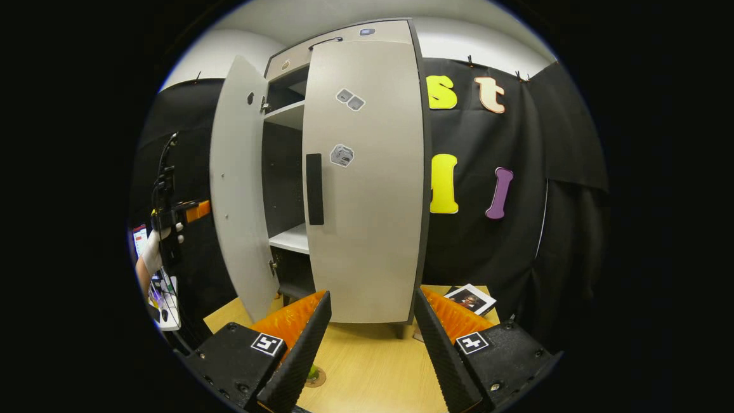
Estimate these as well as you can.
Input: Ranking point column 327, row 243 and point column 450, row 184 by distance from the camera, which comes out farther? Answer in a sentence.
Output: When point column 327, row 243 and point column 450, row 184 are compared by camera distance, the farther is point column 450, row 184.
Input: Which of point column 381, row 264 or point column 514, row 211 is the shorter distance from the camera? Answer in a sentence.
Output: From the camera's viewpoint, the closer of point column 381, row 264 and point column 514, row 211 is point column 381, row 264.
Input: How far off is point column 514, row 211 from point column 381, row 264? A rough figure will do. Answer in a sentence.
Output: From point column 381, row 264 to point column 514, row 211 it is 82 cm.
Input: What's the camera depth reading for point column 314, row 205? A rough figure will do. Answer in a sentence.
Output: The camera is separated from point column 314, row 205 by 38 cm.
